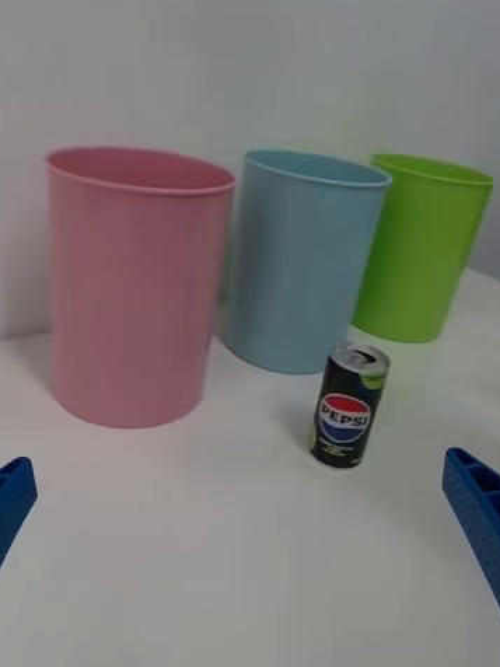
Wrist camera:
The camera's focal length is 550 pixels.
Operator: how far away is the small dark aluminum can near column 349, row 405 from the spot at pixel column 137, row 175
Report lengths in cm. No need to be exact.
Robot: 29 cm
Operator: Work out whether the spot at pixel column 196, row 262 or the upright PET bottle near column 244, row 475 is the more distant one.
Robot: not found
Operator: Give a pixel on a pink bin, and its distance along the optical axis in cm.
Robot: column 135, row 283, 41 cm
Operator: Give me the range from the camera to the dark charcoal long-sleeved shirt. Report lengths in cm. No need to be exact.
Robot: dark charcoal long-sleeved shirt not found
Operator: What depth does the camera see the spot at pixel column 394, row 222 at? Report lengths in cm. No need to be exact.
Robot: 66 cm
